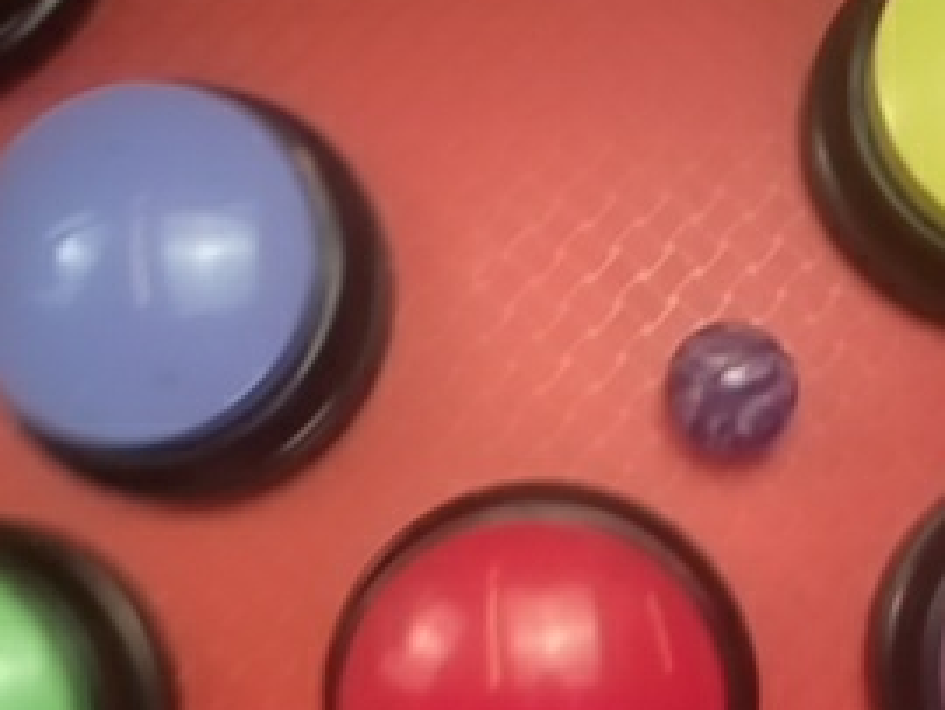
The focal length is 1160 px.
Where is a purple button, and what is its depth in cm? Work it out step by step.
Position in the image: (152, 260)
Endpoints: (30, 126), (255, 408)
Size in the image = √((255 − 30)² + (408 − 126)²) = 361 px
True size ≈ 7.0 cm
Depth = focal length × true size ÷ size in the image = 1160 × 7.0 ÷ 361 = 22.5 cm
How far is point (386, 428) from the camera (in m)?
0.24
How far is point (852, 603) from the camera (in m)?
0.24
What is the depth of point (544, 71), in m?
0.25
